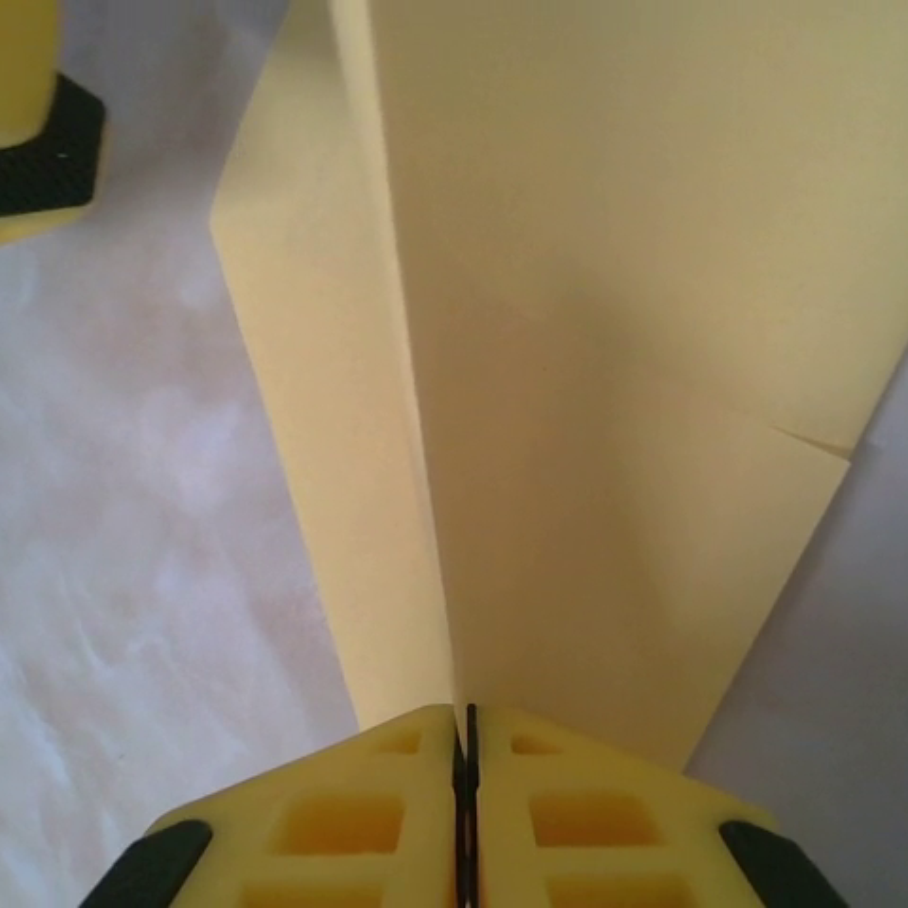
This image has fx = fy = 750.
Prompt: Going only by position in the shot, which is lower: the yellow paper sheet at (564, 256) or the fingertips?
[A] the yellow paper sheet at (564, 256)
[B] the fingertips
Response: B

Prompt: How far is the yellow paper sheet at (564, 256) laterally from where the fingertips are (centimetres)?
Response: 1.2 cm to the right.

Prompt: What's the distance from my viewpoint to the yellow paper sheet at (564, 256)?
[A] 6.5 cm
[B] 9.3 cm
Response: B

